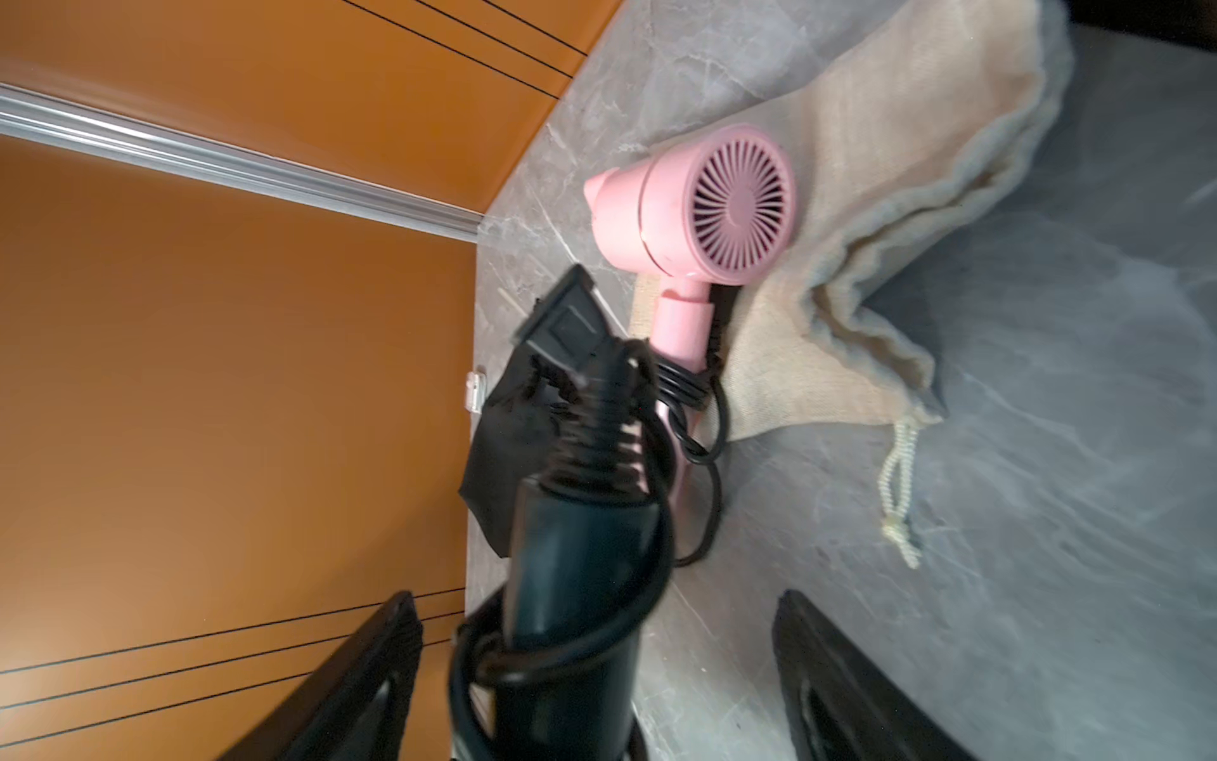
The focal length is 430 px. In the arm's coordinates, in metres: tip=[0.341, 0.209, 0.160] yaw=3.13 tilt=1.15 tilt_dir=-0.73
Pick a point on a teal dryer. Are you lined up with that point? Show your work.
Teal dryer: at (579, 666)
Going straight down, the gripper lands at: (598, 614)
Offset right in the image ≈ 0.006 m, after correcting for the viewing angle (in raw pixels, the point is left of the landing spot)
Offset up in the image ≈ -0.006 m
Image right, in the arm's axes = (cos(yaw), sin(yaw)) = (cos(3.13), sin(3.13)) = (-1.000, 0.012)
Image up, in the arm's axes = (-sin(yaw), cos(yaw)) = (-0.012, -1.000)
Move = offset right × image right + offset up × image up = 0.006 × (-1.000, 0.012) + (-0.006) × (-0.012, -1.000) = (-0.006, 0.006) m
Goal = tip + move = (0.341, 0.209) + (-0.006, 0.006) = (0.335, 0.215) m
Distance to move = √((-0.006)² + 0.006²) = 0.008 m
Lined up (within 0.02 m)? 0.008 < 0.02, so yes
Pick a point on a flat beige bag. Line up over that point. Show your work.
Flat beige bag: at (857, 263)
Going straight down, the gripper lands at: (598, 614)
Offset right in the image ≈ 0.018 m
Offset up in the image ≈ 0.091 m
Image right, in the arm's axes = (cos(yaw), sin(yaw)) = (cos(3.13), sin(3.13)) = (-1.000, 0.012)
Image up, in the arm's axes = (-sin(yaw), cos(yaw)) = (-0.012, -1.000)
Move = offset right × image right + offset up × image up = 0.018 × (-1.000, 0.012) + 0.091 × (-0.012, -1.000) = (-0.019, -0.091) m
Goal = tip + move = (0.341, 0.209) + (-0.019, -0.091) = (0.322, 0.118) m
Distance to move = √((-0.019)² + (-0.091)²) = 0.093 m
Lined up to begin with (within 0.02 m)? 0.093 ≥ 0.02, so no
